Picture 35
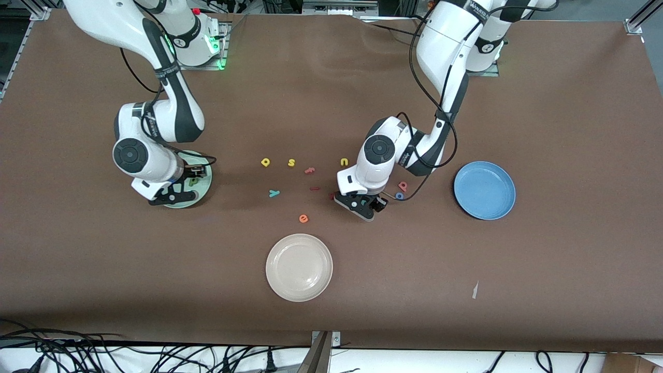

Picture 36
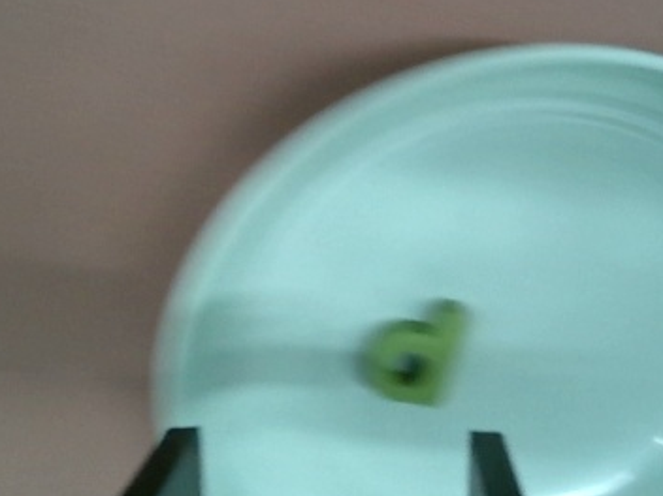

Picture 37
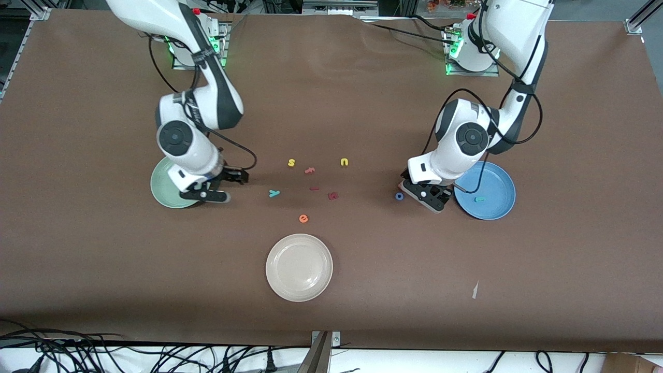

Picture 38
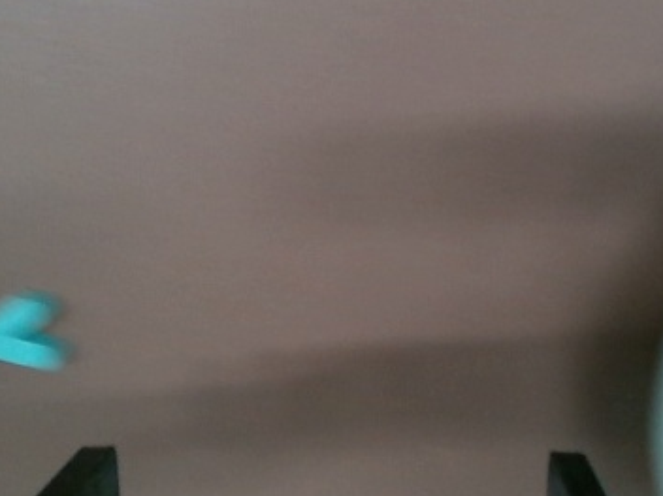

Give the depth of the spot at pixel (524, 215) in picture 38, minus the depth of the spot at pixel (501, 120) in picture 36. 4.1 cm
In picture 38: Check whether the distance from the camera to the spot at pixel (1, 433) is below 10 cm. no
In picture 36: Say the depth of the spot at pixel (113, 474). 24.3 cm
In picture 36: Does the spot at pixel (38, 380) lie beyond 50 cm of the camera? no
